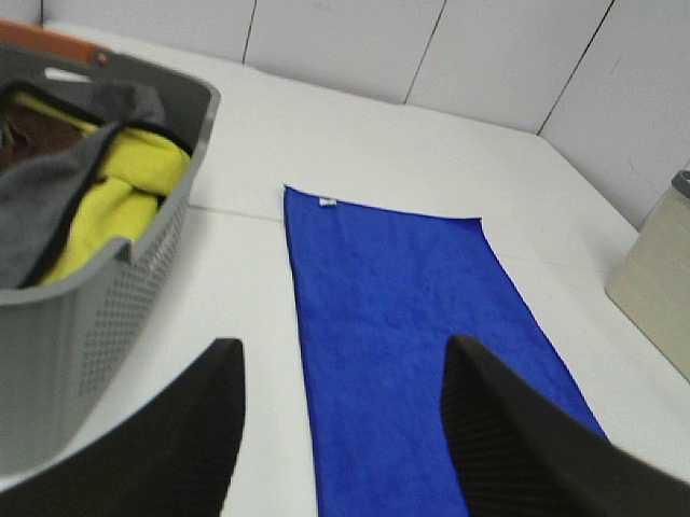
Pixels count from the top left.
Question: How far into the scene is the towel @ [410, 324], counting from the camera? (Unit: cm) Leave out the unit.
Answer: 61.3

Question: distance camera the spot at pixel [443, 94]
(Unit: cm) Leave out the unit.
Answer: 123.2

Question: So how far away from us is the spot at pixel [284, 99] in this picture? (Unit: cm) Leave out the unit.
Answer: 102.7

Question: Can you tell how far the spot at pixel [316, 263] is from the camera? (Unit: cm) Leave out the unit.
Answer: 64.9

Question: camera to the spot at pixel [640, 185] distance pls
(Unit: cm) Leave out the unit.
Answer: 111.4

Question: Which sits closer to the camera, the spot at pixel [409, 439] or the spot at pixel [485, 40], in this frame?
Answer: spot at pixel [409, 439]

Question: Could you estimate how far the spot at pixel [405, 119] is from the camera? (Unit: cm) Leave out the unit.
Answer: 114.1

